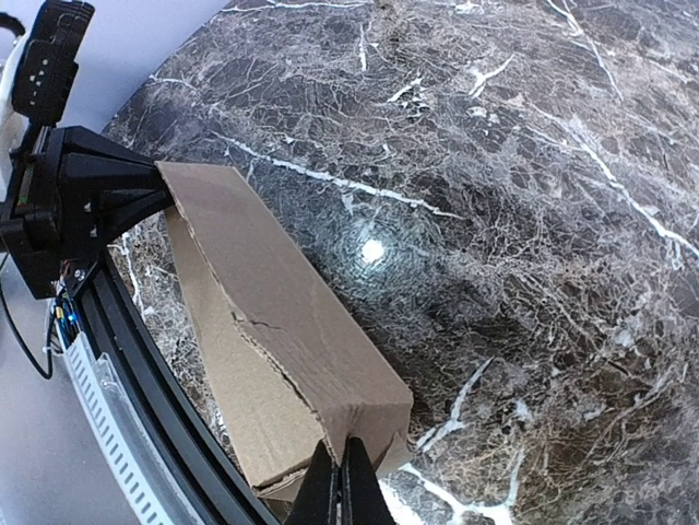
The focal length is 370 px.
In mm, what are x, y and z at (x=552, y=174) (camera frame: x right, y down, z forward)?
(154, -64, 236)

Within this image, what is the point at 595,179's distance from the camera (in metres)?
0.222

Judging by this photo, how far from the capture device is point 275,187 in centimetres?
31.5

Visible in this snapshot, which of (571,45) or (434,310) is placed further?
(571,45)

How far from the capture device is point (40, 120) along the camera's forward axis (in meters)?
0.118

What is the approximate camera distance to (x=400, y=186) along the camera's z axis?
0.274m

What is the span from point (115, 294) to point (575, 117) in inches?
18.12

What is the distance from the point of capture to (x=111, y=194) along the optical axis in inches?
7.93

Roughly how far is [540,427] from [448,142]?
212 millimetres

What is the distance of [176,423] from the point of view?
0.269 metres

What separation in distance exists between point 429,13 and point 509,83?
0.139m

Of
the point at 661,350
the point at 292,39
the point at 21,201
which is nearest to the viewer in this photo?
the point at 21,201

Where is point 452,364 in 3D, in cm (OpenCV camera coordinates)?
(7.0, 6.2, 21.9)

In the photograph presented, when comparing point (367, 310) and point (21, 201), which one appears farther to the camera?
point (367, 310)

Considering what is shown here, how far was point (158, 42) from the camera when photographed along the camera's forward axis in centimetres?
48.5

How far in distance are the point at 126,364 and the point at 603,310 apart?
15.70 inches

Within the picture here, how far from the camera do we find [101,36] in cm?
42.3

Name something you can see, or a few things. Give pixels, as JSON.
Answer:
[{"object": "box", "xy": [274, 305]}]
